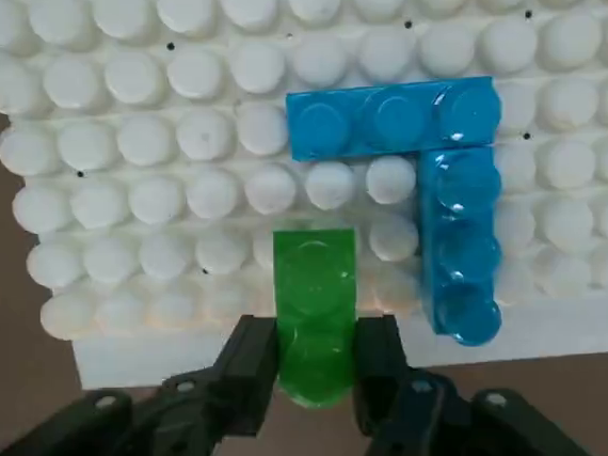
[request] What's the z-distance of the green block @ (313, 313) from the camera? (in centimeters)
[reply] Approximately 13.1 cm.
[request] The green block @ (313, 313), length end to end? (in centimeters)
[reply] About 5.6 cm.
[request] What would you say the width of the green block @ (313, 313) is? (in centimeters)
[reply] Somewhere near 2.6 cm.
